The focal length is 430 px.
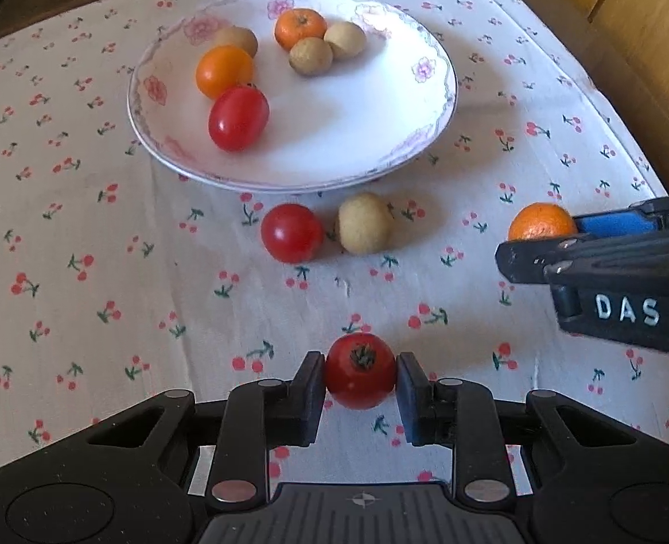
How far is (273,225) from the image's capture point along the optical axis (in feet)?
0.619

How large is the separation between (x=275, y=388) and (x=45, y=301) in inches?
6.04

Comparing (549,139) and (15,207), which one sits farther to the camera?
(549,139)

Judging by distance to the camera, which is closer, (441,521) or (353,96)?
(441,521)

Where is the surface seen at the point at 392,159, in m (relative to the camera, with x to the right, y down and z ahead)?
(0.027, -0.054, 0.199)

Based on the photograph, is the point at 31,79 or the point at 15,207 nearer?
the point at 15,207

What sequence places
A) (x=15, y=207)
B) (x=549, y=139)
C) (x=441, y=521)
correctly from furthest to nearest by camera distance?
(x=549, y=139), (x=15, y=207), (x=441, y=521)

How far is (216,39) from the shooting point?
0.234m

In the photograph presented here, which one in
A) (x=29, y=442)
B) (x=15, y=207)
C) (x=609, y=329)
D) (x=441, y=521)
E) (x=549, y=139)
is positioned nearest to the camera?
(x=441, y=521)

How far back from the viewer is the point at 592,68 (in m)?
0.655

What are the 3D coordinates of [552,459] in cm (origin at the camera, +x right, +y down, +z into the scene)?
(4.2, 3.7, 7.1)

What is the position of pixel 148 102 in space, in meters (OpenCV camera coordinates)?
(-0.105, -0.093, 0.211)

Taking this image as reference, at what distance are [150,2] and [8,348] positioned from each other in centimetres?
30.0

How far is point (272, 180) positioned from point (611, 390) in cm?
20.9

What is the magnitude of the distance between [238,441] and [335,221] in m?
0.152

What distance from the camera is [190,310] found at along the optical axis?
192 mm

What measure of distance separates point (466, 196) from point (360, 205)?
0.234 ft

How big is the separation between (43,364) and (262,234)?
12.7 cm

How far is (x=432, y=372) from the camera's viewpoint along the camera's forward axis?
18.8 cm

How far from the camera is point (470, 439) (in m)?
0.076

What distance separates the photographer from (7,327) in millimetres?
175

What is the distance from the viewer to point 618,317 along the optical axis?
0.090 metres

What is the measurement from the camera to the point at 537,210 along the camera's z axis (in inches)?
6.91
